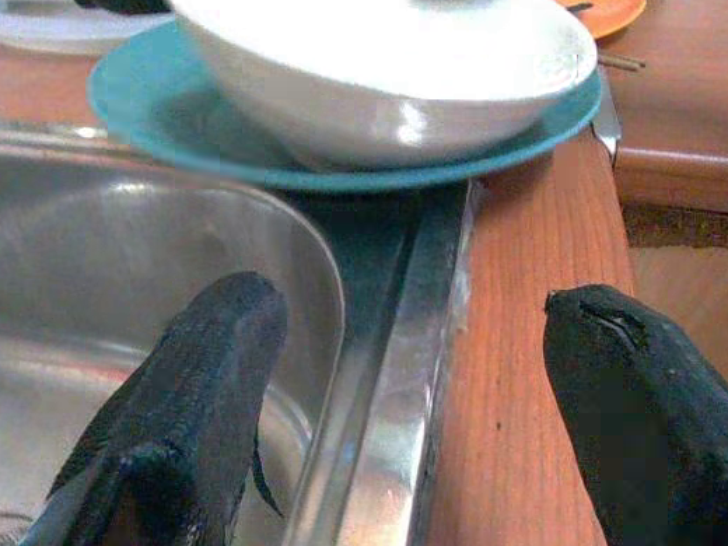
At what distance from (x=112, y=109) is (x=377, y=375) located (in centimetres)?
15.4

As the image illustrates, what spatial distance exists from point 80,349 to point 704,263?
1.287 feet

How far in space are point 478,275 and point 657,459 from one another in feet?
0.476

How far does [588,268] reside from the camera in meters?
0.215

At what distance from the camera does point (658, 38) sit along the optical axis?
0.415m

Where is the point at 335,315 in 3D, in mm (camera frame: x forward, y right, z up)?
(203, -10, -16)

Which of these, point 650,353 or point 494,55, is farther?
point 494,55

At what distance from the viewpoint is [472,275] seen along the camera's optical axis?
0.689 feet

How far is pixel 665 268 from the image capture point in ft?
1.172

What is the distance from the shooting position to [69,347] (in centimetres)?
35.7

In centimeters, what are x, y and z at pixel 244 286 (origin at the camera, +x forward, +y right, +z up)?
(9.5, -2.0, -0.2)

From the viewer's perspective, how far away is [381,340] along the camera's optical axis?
0.183 metres

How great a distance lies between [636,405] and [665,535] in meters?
0.015

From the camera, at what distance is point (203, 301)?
0.088 m

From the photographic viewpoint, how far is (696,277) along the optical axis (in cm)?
35.8

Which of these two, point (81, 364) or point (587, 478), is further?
point (81, 364)

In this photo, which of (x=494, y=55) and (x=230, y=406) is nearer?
(x=230, y=406)
